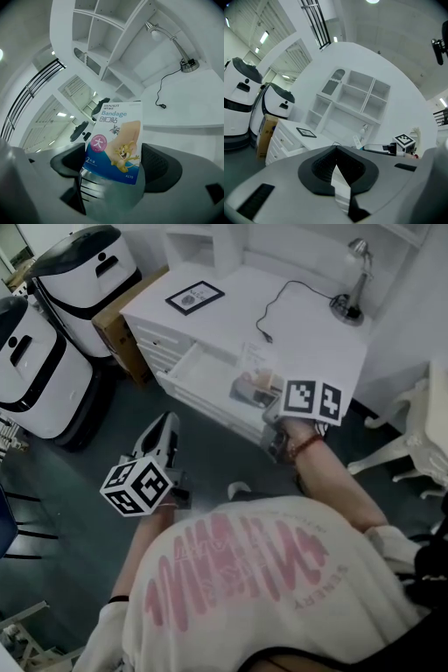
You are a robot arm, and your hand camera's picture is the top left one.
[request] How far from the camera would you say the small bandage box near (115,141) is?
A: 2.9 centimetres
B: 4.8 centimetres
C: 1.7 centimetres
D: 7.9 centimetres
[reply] D
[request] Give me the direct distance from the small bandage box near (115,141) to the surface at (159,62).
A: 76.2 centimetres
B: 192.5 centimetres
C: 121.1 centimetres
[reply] A
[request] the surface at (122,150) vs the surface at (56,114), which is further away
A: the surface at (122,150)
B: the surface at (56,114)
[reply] B
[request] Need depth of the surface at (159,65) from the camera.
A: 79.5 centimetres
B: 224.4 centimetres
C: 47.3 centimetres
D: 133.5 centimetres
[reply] C
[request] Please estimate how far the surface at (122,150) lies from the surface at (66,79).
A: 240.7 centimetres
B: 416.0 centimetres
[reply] A
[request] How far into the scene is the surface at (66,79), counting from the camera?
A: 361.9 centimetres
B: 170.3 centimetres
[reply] B
